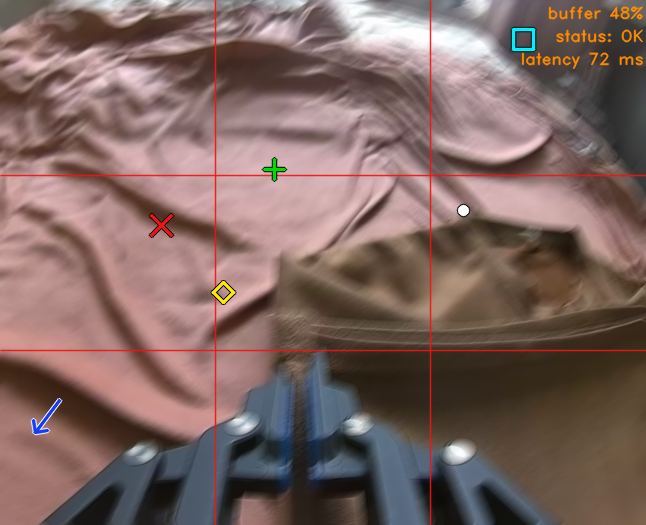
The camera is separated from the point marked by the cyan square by 1.018 metres.
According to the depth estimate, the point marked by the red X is 0.226 metres from the camera.
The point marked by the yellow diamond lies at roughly 0.203 metres from the camera.
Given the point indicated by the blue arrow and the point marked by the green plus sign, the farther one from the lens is the point marked by the green plus sign.
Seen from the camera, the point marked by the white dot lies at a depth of 0.277 metres.
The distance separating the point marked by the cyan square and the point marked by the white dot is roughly 1.461 metres.
